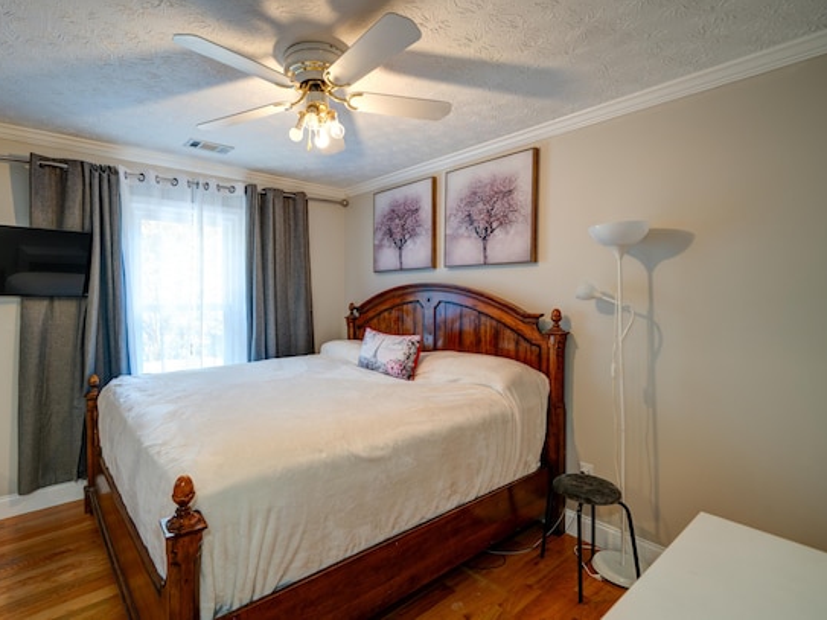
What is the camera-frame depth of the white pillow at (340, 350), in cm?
340.2
